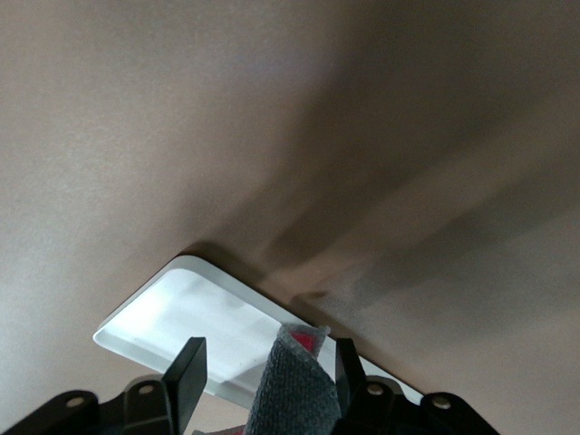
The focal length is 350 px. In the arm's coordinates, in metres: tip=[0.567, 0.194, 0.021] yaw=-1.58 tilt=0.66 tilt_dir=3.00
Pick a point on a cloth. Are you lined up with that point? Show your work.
Cloth: at (294, 385)
Going straight down, the gripper lands at: (270, 354)
Gap right in the image ≈ 0.014 m
Gap up in the image ≈ 0.017 m, ignoring height (the point only appears below the landing spot because of the viewpoint)
Image right, in the arm's axes = (cos(yaw), sin(yaw)) = (cos(-1.58), sin(-1.58)) = (-0.009, -1.000)
Image up, in the arm's axes = (-sin(yaw), cos(yaw)) = (1.000, -0.009)
Move = gap right × image right + gap up × image up = 0.014 × (-0.009, -1.000) + 0.017 × (1.000, -0.009) = (0.017, -0.014) m
Goal = tip + move = (0.567, 0.194) + (0.017, -0.014) = (0.584, 0.180) m
Length of the move = √(0.017² + (-0.014)²) = 0.022 m
Lined up (within 0.02 m)? 0.022 ≥ 0.02, so no
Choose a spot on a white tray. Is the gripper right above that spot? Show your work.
White tray: at (181, 317)
Going straight down, the gripper lands at: (270, 354)
Gap right in the image ≈ -0.052 m
Gap up in the image ≈ -0.008 m, ignoring height (the point only appears above the landing spot because of the viewpoint)
Image right, in the arm's axes = (cos(yaw), sin(yaw)) = (cos(-1.58), sin(-1.58)) = (-0.009, -1.000)
Image up, in the arm's axes = (-sin(yaw), cos(yaw)) = (1.000, -0.009)
Move = gap right × image right + gap up × image up = -0.052 × (-0.009, -1.000) + (-0.008) × (1.000, -0.009) = (-0.008, 0.052) m
Goal = tip + move = (0.567, 0.194) + (-0.008, 0.052) = (0.559, 0.246) m
Length of the move = √((-0.008)² + 0.052²) = 0.053 m
Lined up (within 0.02 m)? 0.053 ≥ 0.02, so no
